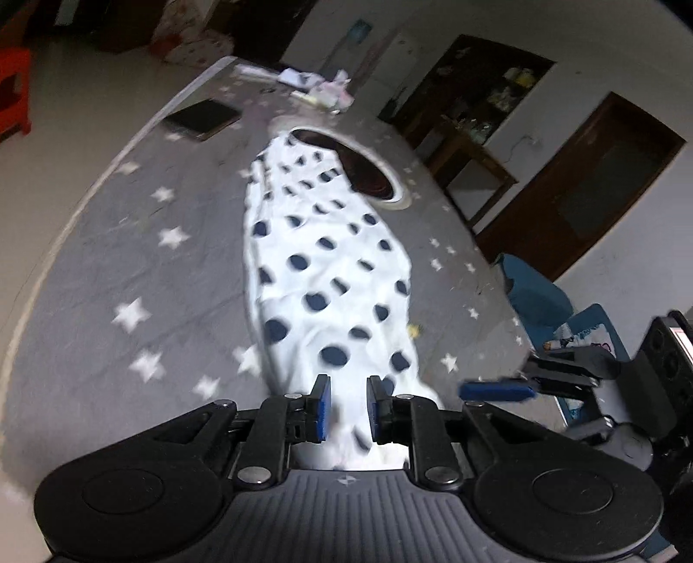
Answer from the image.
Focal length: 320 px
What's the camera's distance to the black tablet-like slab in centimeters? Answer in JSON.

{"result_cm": 39.7}

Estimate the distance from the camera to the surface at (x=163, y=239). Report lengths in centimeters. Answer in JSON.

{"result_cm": 24.6}

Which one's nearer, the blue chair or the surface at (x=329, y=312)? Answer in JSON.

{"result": "surface at (x=329, y=312)"}

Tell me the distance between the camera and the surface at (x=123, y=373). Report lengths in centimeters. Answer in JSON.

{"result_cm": 16.7}

